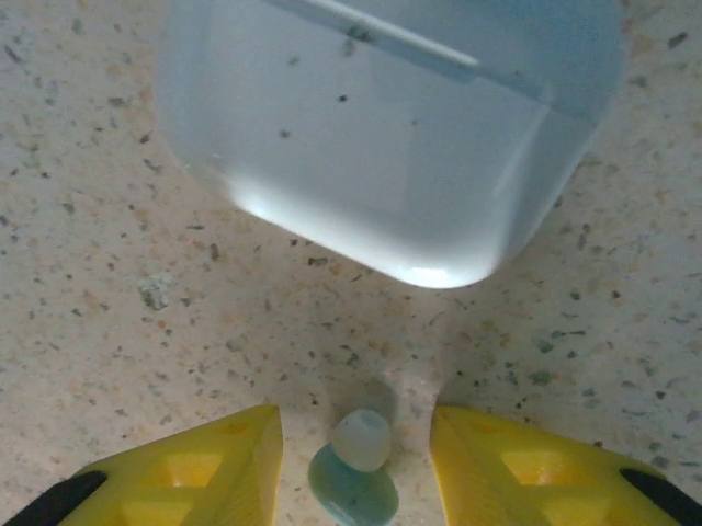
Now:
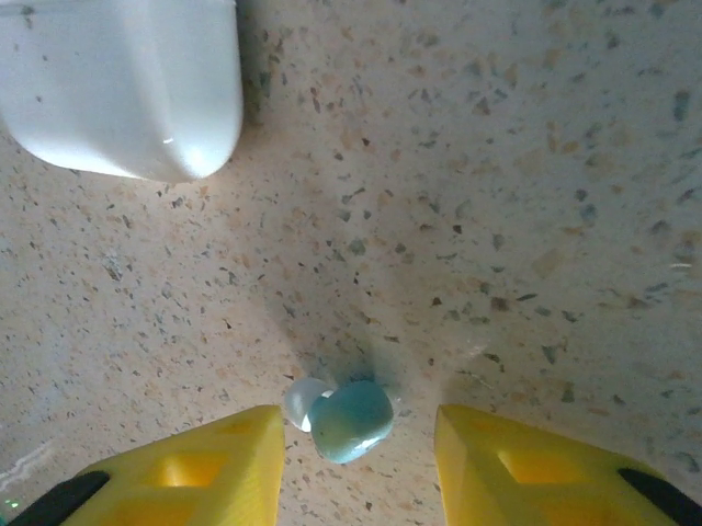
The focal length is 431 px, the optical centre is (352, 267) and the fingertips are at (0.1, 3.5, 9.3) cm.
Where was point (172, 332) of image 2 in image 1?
[217, 387]
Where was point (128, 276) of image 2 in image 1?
[177, 310]
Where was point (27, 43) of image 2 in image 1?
[327, 68]
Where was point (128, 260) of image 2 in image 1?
[190, 294]
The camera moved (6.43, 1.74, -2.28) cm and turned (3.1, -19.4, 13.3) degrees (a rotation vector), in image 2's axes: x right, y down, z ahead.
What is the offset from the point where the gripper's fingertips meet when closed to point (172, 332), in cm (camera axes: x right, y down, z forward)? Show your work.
Match in image 1: (217, 387)
Lens distortion: small
Corrected for the turn = (217, 387) rotated by (-3.1, 19.4, -13.3) degrees = (398, 419)
Parallax in x = 398 - 172 = 226 px
Pixels from centre = 398 - 352 = 46 px
Depth = (focal length * move right - pixels from centre * move ahead) / parallax = (431 * 6.43 - 46 * (-2.28)) / 226 = (2771.33 - (-104.88)) / 226 = 2876.21 / 226 = 12.7 cm
Right of the camera = (x - centre x) * depth / focal length = (172 - 352) * 12.7 / 431 = -5.3 cm
Down from the camera = (y - centre y) * depth / focal length = (332 - 267) * 12.7 / 431 = 1.9 cm
Offset = (right, down, depth) - fingertips = (-5.3, 1.9, 12.7) - (0.1, 3.5, 9.3) = (-5.4, -1.6, 3.4) cm
Between the fingers? no
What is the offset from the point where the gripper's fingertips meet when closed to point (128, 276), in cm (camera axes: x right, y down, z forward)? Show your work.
Match in image 1: (177, 310)
Lens distortion: small
Corrected for the turn = (177, 310) rotated by (-3.1, 19.4, -13.3) degrees = (346, 350)
Parallax in x = 346 - 128 = 218 px
Pixels from centre = 346 - 352 = -6 px
Depth = (focal length * move right - pixels from centre * move ahead) / parallax = (431 * 6.43 - (-6) * (-2.28)) / 218 = (2771.33 - 13.68) / 218 = 2757.65 / 218 = 12.6 cm
Right of the camera = (x - centre x) * depth / focal length = (128 - 352) * 12.6 / 431 = -6.5 cm
Down from the camera = (y - centre y) * depth / focal length = (276 - 267) * 12.6 / 431 = 0.3 cm
Offset = (right, down, depth) - fingertips = (-6.5, 0.3, 12.6) - (0.1, 3.5, 9.3) = (-6.6, -3.2, 3.3) cm
Between the fingers? no
